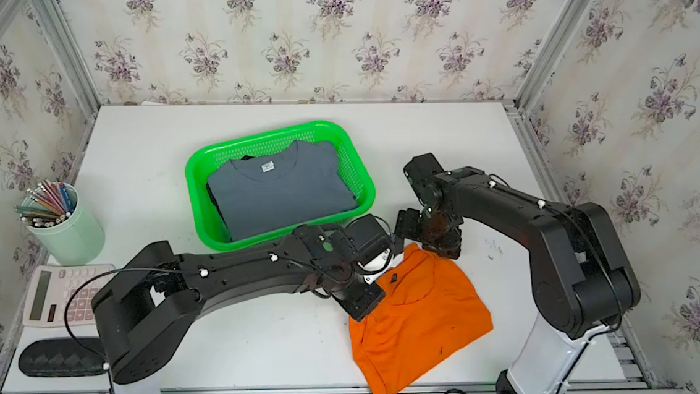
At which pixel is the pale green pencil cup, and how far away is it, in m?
(55, 213), 0.892 m
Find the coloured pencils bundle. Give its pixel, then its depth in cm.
(51, 203), 88.3 cm
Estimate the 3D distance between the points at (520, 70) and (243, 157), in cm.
76.9
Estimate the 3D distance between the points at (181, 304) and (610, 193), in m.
0.942
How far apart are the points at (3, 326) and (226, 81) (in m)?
0.733
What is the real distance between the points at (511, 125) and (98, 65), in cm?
110.3
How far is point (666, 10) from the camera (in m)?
0.826
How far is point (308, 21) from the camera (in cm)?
109.1
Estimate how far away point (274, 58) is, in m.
1.171
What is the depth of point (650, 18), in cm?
85.9
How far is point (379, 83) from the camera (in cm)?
123.4
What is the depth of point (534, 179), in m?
1.091
